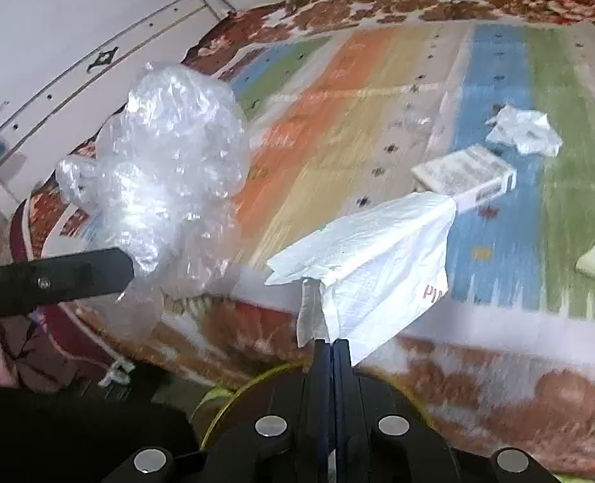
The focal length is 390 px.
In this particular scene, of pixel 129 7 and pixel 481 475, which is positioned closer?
pixel 481 475

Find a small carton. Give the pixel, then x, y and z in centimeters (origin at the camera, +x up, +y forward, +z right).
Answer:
(463, 176), at (6.9, 36.9, 17.1)

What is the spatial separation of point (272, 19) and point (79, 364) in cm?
124.9

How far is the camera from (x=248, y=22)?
1296 mm

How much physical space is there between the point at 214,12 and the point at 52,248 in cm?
125.3

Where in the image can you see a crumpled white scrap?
(525,129)

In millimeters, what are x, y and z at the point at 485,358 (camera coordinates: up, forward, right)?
(-95, 276, 153)

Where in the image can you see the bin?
(232, 395)

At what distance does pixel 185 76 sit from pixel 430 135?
41.8 cm

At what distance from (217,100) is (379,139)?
0.411 metres

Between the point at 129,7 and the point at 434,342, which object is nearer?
the point at 434,342

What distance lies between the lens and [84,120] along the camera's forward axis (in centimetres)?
103.8

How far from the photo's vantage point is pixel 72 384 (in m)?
0.758

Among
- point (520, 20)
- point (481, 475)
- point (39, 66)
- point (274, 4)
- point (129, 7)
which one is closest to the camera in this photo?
point (481, 475)

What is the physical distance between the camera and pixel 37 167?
0.930m

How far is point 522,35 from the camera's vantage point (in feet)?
2.152

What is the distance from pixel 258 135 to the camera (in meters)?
0.651

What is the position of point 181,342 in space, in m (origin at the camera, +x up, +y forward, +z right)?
(-0.159, 0.580, -0.187)

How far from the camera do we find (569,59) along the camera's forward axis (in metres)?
0.538

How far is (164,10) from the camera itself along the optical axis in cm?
125.1
